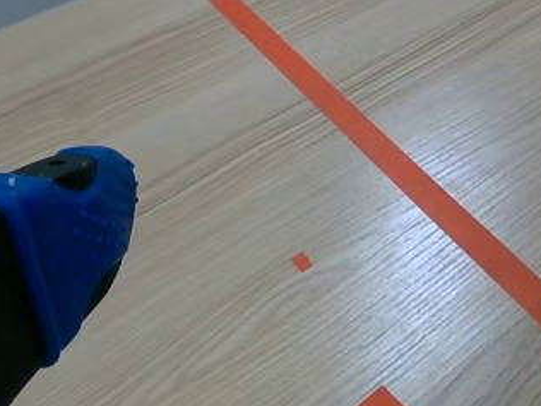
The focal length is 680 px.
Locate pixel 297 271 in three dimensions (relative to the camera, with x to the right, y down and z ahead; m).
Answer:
(0.015, 0.036, 0.361)

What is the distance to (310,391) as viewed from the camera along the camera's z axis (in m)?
0.322

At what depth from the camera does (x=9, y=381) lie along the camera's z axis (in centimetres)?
9.2

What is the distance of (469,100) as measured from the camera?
1.385 feet

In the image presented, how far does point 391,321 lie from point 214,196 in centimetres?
12.6

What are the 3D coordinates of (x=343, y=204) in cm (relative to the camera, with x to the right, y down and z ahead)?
(4.2, 0.1, 38.4)

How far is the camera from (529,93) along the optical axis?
0.420m

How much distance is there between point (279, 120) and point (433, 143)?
9.8cm

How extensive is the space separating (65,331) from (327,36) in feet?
1.314

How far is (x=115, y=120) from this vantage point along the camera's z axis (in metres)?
0.441

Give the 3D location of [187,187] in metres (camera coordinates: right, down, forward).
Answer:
(-0.047, -0.010, 0.402)

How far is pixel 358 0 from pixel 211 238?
0.228 m

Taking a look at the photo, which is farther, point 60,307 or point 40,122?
point 40,122

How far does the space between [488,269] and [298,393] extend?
117 millimetres

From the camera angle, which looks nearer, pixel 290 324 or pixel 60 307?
pixel 60 307

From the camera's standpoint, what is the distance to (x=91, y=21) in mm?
504

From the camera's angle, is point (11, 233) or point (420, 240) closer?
point (11, 233)

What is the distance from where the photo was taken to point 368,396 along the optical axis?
1.041ft

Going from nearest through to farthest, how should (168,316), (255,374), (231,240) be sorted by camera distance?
(255,374), (168,316), (231,240)

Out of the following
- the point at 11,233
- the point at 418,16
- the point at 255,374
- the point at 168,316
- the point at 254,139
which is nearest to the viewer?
the point at 11,233

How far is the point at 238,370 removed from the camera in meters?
0.333

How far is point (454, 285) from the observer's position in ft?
1.133

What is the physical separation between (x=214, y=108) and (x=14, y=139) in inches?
4.90
